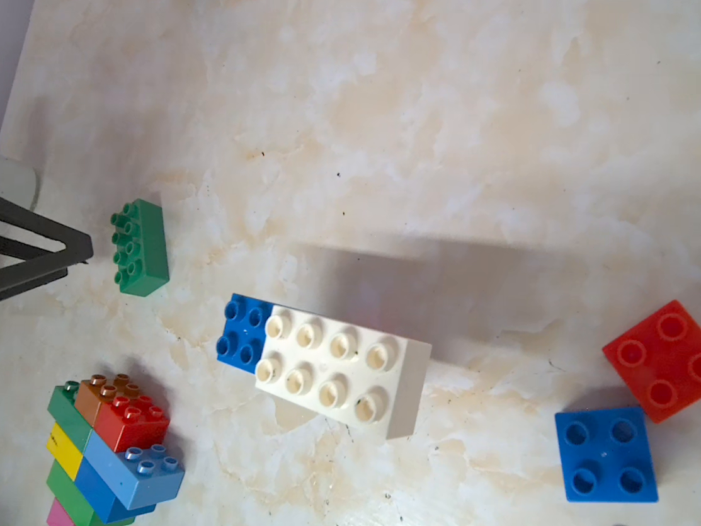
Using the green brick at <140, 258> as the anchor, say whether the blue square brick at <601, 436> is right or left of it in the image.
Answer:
right
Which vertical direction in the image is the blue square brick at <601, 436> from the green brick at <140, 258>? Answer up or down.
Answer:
down
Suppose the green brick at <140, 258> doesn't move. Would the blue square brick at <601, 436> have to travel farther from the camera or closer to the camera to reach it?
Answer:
farther
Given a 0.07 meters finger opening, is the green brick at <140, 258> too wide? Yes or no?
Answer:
no
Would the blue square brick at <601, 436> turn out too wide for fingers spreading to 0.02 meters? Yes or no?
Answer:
yes
